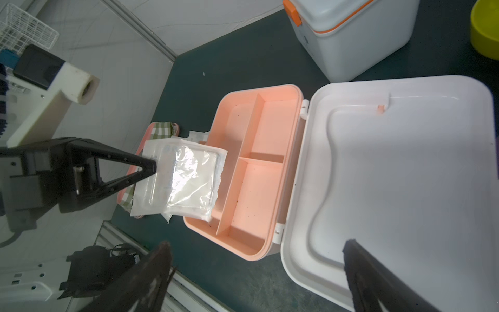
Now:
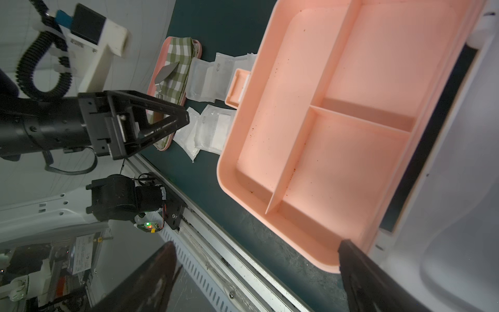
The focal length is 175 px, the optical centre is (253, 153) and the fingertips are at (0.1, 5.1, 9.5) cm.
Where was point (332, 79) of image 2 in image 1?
[254, 141]
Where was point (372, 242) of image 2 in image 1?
[273, 231]
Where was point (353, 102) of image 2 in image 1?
[263, 152]
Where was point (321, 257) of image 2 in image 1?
[250, 253]
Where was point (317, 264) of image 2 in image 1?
[245, 256]
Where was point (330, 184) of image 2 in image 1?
[258, 206]
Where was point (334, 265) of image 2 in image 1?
[255, 254]
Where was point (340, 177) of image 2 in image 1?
[262, 199]
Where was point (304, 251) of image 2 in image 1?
[241, 252]
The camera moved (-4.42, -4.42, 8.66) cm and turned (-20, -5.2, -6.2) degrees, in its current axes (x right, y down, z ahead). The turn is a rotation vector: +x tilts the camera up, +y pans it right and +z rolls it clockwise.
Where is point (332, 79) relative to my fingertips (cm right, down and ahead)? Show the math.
Same point in image 1: (254, 141)
Lens distortion: small
With the camera's turn undone = (254, 141) rotated by (20, 5.2, 6.2) degrees = (276, 76)
Disparity in x = 276 - 332 = -56 px
Pixels from centre = 276 - 253 = 23 px
Depth = (focal length * move right - pixels from centre * move ahead) / disparity = (175 * (-4.42) - 23 * 8.66) / (-56) = (-773.5 - 199.18) / (-56) = -972.68 / (-56) = 17.4 cm
Right of the camera: about 7.8 cm
Down from the camera: about -6.8 cm
From the fingertips = (right, down, depth) - fingertips = (7.8, -6.8, 17.4) - (0.1, 5.1, 9.5) = (7.7, -11.9, 7.9) cm
Is that point where the fingertips would close? no
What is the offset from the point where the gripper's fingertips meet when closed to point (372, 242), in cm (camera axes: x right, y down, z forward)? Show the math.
Same point in image 1: (273, 231)
Lens distortion: small
With the camera's turn undone = (273, 231) rotated by (20, 5.2, 6.2) degrees = (282, 168)
Disparity in x = 282 - 372 = -90 px
Pixels from centre = 282 - 253 = 29 px
Depth = (focal length * move right - pixels from centre * move ahead) / disparity = (175 * (-4.42) - 29 * 8.66) / (-90) = (-773.5 - 251.14) / (-90) = -1024.64 / (-90) = 11.4 cm
Right of the camera: about 7.7 cm
Down from the camera: about 5.4 cm
From the fingertips = (right, down, depth) - fingertips = (7.7, 5.4, 11.4) - (0.1, 5.1, 9.5) = (7.6, 0.3, 1.9) cm
Is that point where the fingertips would close? no
